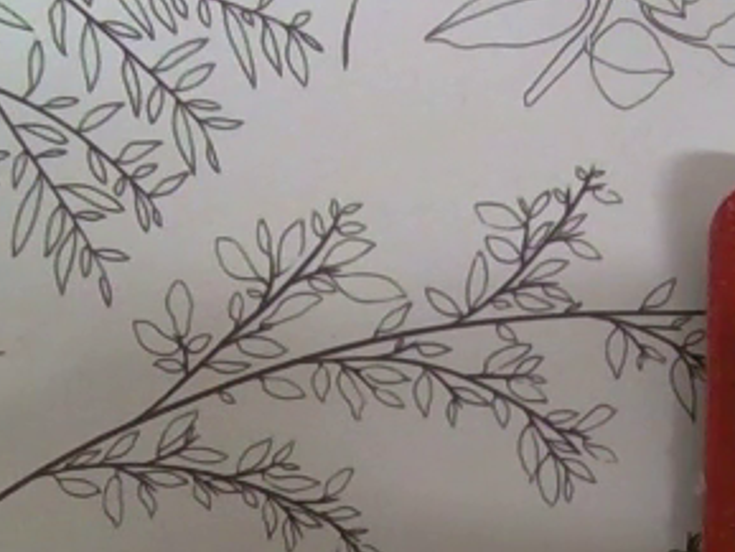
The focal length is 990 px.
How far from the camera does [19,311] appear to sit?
0.109 meters

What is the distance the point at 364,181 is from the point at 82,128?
1.21 inches

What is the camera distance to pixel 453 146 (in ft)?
0.354

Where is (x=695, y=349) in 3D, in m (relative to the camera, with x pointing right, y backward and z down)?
(0.034, -0.101, 0.008)

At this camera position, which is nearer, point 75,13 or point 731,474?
point 731,474

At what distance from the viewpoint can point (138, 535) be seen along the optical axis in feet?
0.338

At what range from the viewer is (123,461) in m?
0.105

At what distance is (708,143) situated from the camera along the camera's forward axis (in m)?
0.105

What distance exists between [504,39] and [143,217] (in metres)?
0.043

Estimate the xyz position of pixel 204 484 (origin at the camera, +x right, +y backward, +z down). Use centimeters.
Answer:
(-1.7, -10.3, 2.2)

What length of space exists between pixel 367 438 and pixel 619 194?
0.122 ft

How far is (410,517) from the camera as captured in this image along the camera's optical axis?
0.101 m

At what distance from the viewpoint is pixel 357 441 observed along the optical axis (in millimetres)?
103

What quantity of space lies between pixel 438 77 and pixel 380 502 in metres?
0.046

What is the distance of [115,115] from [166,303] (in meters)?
0.021

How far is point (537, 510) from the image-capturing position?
9.9cm

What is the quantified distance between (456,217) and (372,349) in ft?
0.054

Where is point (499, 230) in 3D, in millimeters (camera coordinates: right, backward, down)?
(14, -106, -5)

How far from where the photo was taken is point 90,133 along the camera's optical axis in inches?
4.42
